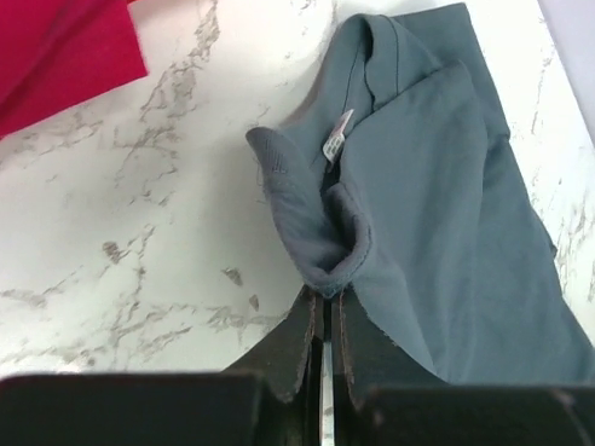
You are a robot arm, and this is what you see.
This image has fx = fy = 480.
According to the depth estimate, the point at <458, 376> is 344 mm from the camera.
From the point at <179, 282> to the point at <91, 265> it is 41 mm.
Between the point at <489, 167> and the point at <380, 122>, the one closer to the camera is the point at <380, 122>.
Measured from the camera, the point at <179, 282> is 236 mm away.
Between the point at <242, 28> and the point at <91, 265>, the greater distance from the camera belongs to the point at <242, 28>.
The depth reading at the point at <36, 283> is 200 mm.
